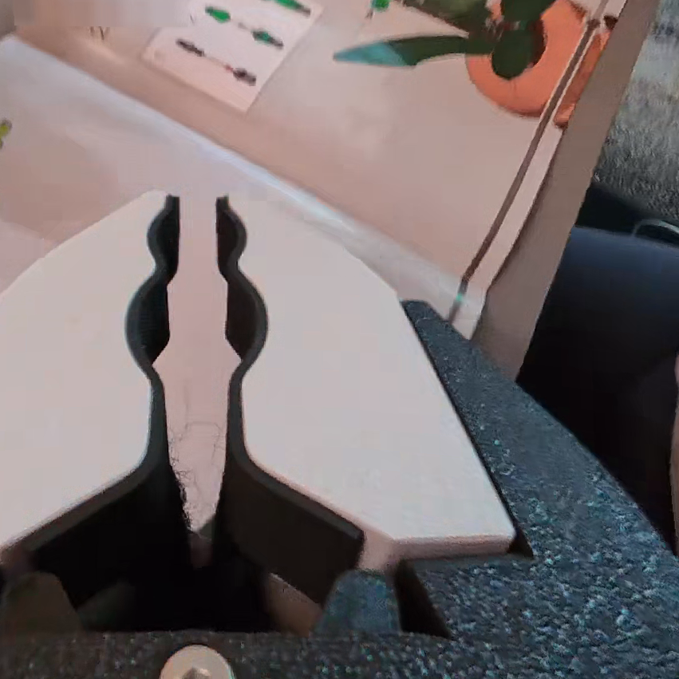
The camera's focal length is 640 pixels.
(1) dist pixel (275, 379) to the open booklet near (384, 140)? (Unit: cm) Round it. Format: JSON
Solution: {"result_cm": 14}
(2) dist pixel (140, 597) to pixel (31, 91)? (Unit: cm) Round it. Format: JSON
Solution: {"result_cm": 15}
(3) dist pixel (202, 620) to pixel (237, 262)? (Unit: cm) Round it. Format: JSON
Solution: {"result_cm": 10}
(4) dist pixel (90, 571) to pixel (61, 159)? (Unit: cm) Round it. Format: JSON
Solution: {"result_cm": 15}
